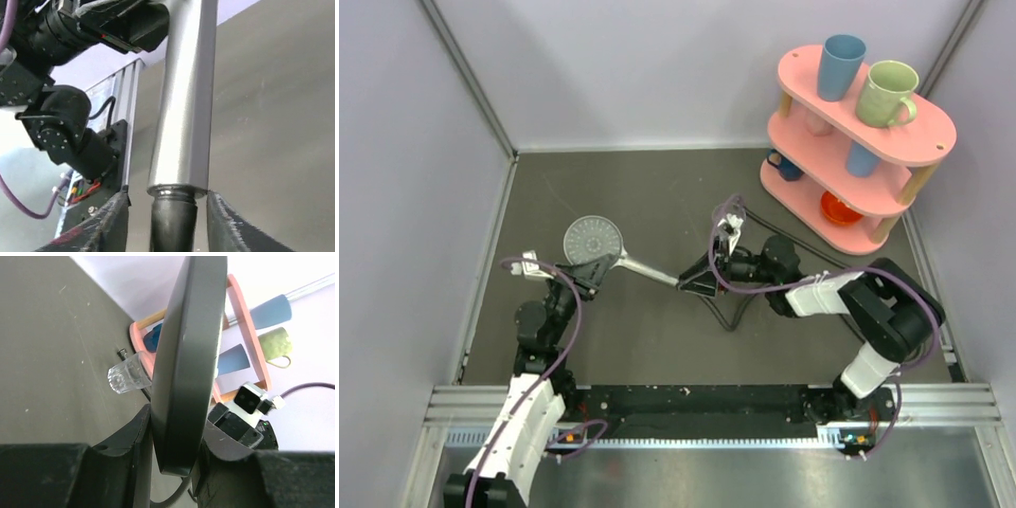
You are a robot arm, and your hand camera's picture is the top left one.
the silver handle near x=185, y=105 depth from viewpoint ... 6.3 inches
the silver handle near x=185, y=105 L-R distance from jaws ... 0.3 inches right
